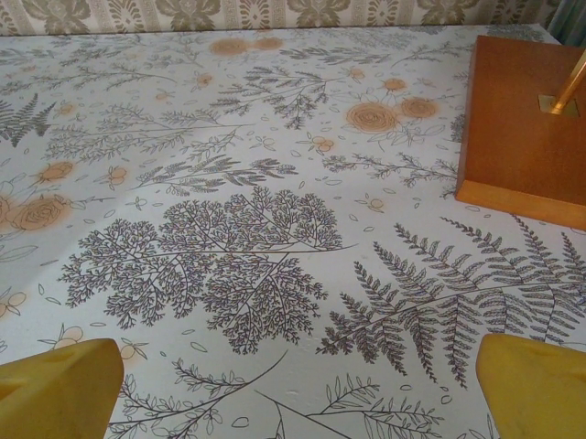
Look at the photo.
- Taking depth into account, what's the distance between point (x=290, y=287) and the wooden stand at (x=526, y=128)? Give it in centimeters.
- Approximately 20.1 cm.
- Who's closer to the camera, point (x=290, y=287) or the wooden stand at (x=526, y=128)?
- It looks like point (x=290, y=287) is nearer.
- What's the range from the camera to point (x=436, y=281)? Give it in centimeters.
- It's 18.8 cm away.
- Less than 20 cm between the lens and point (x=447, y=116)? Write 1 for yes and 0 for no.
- 0
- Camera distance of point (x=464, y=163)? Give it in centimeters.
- About 22.7 cm.
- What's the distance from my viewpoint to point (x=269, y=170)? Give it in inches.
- It's roughly 9.7 in from the lens.
